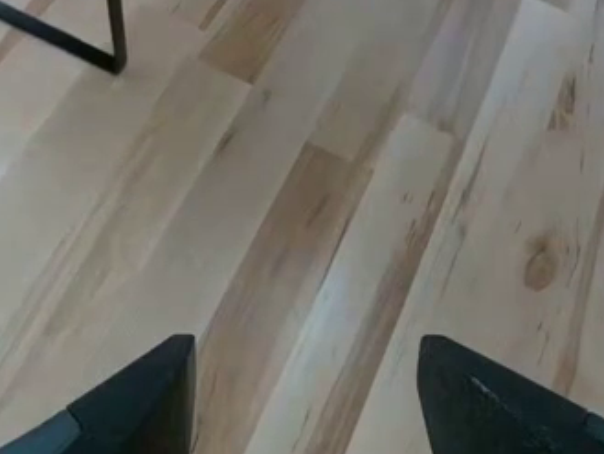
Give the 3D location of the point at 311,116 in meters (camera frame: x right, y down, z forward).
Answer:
(0.005, -0.066, 0.363)

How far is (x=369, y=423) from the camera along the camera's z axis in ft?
0.958

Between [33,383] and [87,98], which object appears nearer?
[33,383]

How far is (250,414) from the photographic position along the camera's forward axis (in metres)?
0.283

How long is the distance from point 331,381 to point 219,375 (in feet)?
0.185

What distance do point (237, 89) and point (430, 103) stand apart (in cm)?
12.1

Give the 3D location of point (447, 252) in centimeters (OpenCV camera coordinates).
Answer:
(8.1, 1.5, 34.1)

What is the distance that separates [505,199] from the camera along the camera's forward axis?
14.34 inches

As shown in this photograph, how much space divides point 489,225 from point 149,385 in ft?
0.999

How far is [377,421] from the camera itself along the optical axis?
0.293m

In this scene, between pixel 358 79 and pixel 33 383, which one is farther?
pixel 358 79

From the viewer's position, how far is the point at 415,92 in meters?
0.386

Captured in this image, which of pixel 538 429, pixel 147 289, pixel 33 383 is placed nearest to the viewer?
pixel 538 429

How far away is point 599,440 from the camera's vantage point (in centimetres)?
6.8

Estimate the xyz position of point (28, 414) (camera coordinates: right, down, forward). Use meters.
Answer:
(-0.127, 0.087, 0.263)

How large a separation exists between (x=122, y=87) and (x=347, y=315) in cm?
18.5

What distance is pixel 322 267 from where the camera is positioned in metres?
0.323

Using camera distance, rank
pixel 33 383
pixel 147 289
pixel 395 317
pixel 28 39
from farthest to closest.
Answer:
pixel 28 39, pixel 395 317, pixel 147 289, pixel 33 383

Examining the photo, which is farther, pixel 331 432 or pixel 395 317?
pixel 395 317

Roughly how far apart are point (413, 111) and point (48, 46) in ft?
0.736

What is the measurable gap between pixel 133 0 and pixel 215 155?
0.122 meters

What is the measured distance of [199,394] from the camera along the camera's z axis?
282 millimetres

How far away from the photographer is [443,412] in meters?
0.094
